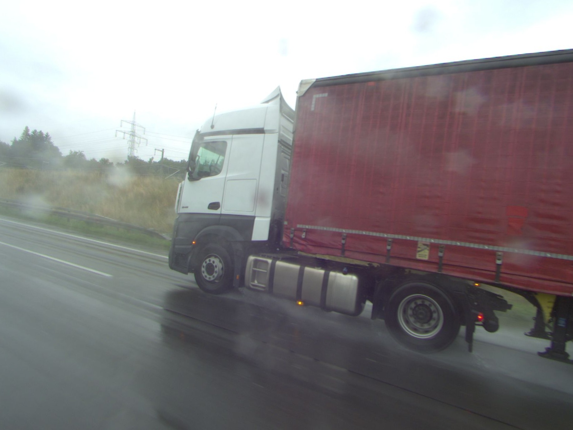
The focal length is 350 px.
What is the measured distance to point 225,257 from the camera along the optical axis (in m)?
6.74

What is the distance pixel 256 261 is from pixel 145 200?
2279cm

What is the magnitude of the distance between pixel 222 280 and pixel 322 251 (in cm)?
222

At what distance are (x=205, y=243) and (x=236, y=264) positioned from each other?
86cm

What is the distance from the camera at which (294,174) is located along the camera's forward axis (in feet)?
20.4

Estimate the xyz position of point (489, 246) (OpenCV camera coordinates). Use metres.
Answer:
(2.63, 0.40, 4.74)

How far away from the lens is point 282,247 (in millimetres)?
6232

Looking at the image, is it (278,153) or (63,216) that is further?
(63,216)

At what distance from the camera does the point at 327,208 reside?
5.81 meters

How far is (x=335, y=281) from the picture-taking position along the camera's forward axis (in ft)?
18.3

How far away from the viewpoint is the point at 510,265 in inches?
184

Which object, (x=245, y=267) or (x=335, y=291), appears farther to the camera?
(x=245, y=267)

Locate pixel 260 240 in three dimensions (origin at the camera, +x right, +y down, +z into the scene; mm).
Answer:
(-467, 443, 6342)

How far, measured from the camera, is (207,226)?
22.7 feet

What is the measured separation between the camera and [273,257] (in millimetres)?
6123

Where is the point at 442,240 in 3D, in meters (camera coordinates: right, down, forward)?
(2.15, 0.35, 4.99)

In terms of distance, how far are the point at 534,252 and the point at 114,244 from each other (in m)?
13.2

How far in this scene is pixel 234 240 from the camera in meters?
6.63

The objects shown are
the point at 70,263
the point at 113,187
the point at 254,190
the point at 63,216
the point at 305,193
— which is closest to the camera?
the point at 305,193

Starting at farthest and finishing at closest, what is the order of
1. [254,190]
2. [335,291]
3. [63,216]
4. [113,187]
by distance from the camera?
1. [113,187]
2. [63,216]
3. [254,190]
4. [335,291]

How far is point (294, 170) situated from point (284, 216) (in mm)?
799

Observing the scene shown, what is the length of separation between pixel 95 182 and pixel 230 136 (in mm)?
30711
